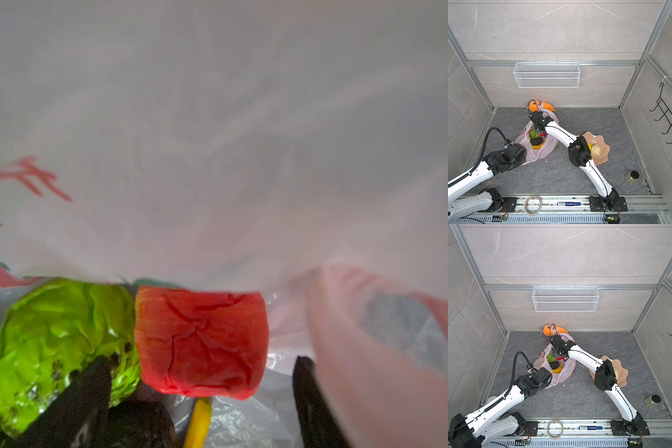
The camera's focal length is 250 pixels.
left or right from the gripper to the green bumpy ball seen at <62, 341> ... left
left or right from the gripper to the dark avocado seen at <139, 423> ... left
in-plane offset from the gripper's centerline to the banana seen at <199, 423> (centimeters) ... left by 1 and down by 8
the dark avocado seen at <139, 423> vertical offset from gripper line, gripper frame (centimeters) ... down by 6
